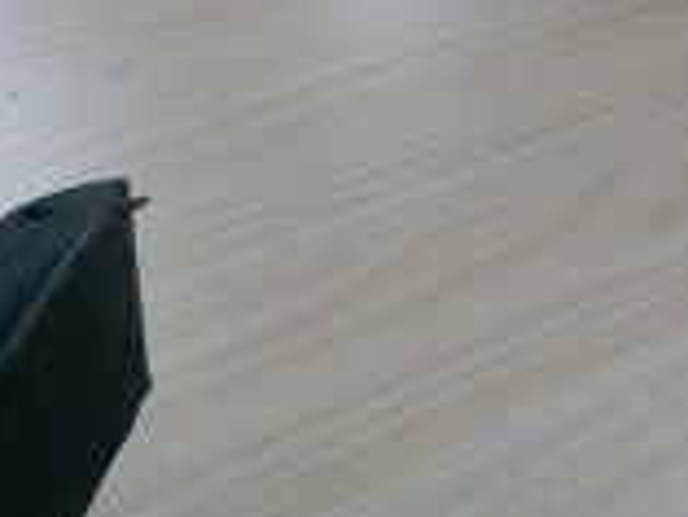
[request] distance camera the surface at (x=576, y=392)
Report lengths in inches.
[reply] 8 in from the camera.
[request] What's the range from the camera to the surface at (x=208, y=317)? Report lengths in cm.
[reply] It's 23 cm away.
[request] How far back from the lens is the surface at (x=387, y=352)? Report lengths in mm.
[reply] Somewhere near 217 mm.
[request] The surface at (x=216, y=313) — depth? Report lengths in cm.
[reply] I'd say 23 cm.
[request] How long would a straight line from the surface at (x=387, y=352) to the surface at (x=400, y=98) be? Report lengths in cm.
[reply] approx 11 cm
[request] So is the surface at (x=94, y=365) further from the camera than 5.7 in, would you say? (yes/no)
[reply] no
